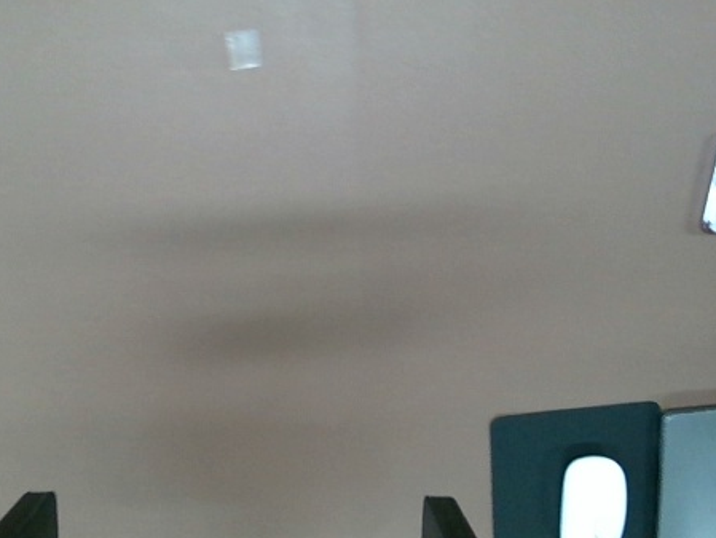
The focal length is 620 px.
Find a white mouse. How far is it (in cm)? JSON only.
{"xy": [592, 508], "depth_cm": 59.7}
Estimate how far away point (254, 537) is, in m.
0.643
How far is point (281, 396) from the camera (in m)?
0.596
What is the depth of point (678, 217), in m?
0.537
